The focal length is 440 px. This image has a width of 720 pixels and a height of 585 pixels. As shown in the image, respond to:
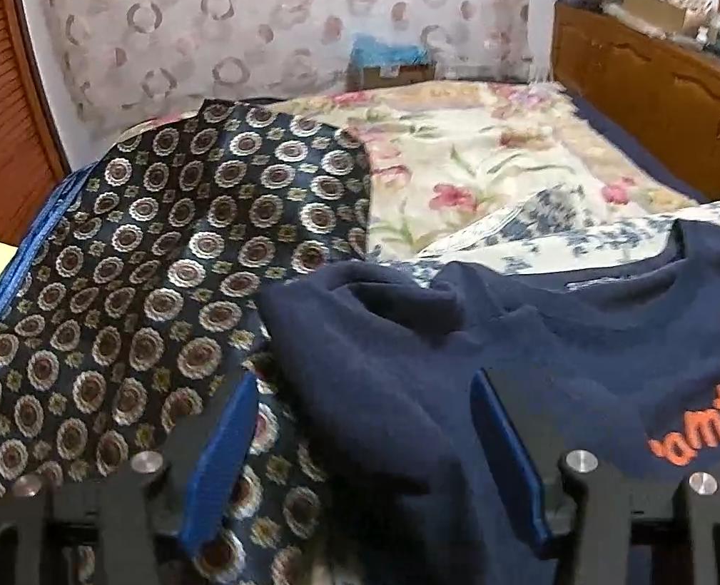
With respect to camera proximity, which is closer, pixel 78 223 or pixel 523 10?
pixel 78 223

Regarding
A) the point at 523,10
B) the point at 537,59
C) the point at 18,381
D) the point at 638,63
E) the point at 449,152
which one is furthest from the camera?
the point at 537,59

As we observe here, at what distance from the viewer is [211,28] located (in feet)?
4.966

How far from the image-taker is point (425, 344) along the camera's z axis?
19.2 centimetres

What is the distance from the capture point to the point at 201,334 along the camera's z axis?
0.141 meters

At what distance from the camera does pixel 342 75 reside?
178.1 cm

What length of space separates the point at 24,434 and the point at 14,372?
0.026m

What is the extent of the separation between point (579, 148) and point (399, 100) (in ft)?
1.728

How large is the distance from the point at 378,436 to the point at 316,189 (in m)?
0.120

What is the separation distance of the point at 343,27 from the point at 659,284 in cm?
181.2

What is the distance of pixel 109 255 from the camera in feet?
0.577

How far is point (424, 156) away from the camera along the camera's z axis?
937 millimetres

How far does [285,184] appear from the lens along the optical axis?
0.190m

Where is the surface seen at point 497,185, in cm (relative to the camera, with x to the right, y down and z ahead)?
(28.0, -21.6, 84.2)

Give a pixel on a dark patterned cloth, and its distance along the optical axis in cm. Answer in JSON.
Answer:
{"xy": [142, 301], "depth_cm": 15.3}

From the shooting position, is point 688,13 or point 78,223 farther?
point 688,13

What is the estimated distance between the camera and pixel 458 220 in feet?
2.473

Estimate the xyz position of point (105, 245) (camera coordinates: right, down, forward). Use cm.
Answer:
(-12.0, -2.0, 18.0)
